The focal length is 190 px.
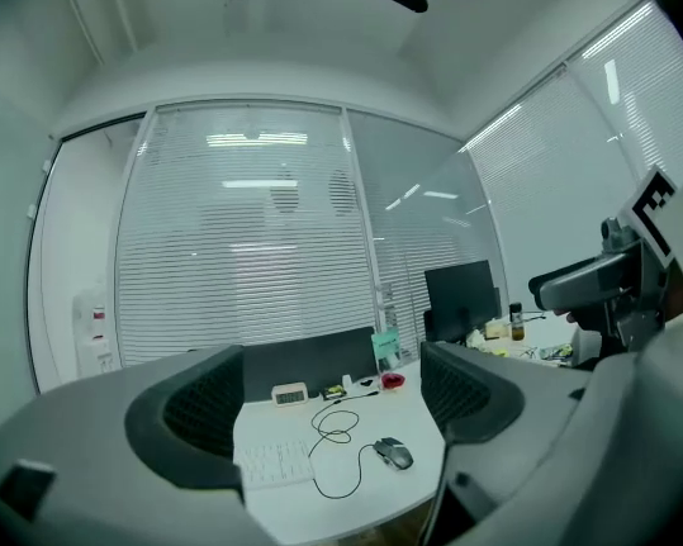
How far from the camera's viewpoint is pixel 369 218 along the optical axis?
1036mm

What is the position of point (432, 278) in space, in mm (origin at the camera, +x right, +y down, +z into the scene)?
(462, 31, 920)

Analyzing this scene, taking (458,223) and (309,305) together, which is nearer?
(309,305)

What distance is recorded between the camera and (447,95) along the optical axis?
1475mm

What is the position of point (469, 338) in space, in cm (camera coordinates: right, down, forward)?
(73.5, 39.2, 97.2)

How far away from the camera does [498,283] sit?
1.37 m

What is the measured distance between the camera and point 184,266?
73.8 cm

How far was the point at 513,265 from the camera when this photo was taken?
134.8cm

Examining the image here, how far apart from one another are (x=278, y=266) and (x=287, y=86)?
1318 mm

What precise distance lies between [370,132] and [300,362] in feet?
4.93

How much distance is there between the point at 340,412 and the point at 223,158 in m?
1.33

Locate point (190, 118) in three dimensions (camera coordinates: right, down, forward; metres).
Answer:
(-0.961, -0.958, 0.786)

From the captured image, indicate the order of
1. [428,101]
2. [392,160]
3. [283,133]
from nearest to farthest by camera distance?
[283,133]
[392,160]
[428,101]

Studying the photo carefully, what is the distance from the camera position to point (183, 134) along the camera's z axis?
30.23 inches

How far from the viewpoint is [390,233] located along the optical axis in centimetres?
107.9

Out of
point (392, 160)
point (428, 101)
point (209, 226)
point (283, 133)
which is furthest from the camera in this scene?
point (428, 101)

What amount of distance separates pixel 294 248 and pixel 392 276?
542 millimetres

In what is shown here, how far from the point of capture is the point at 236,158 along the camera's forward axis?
0.86 metres

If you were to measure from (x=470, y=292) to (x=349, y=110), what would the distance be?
1497 millimetres

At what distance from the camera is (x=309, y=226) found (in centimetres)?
94.2

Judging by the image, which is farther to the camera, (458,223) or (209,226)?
(458,223)

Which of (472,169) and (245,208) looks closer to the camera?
(245,208)

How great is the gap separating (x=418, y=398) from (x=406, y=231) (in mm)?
883
